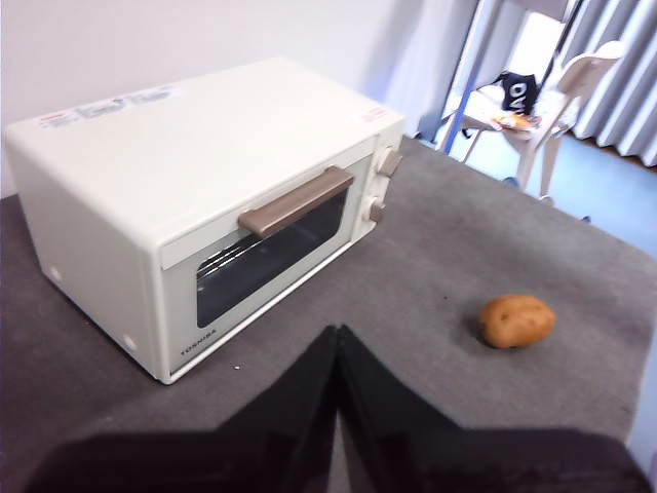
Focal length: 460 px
The light bluish floor seen at (605, 194) and point (37, 101): which is further from the camera?
The light bluish floor seen at (605, 194).
Find the depth of point (189, 312).
16.0 inches.
At what distance from the camera does point (339, 460) appear?
17.3 inches.
